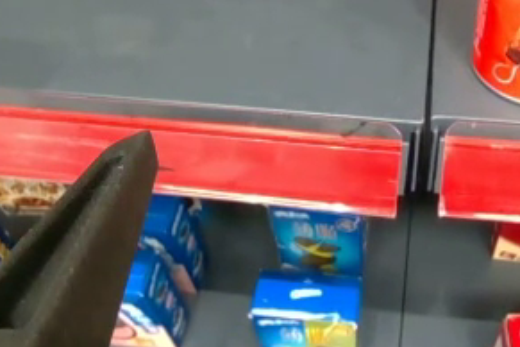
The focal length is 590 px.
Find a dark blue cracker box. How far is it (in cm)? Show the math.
Location: (306, 303)
Edges: (250, 318), (357, 324)
Span in the image = √((357 - 250)² + (324 - 318)²) = 107 px
Actual span ≈ 9.2 cm
Depth = focal length × actual span / span in the image = 590 × 9.2 / 107 = 50.7 cm
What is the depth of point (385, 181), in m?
0.277
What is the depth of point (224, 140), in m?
0.280
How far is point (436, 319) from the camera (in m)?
0.595
